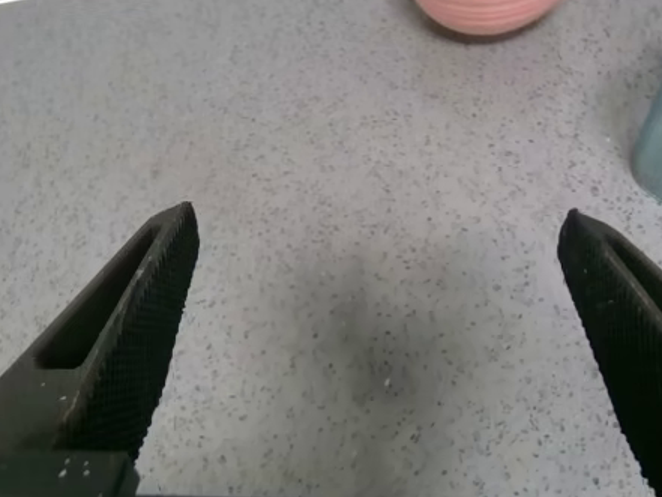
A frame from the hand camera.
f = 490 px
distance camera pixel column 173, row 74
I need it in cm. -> 47.8
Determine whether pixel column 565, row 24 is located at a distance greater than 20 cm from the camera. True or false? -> true
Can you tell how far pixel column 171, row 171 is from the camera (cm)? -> 42.5
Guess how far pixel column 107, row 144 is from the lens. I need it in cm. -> 45.7
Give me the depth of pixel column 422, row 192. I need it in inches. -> 14.2
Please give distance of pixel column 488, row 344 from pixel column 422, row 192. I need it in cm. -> 12.0
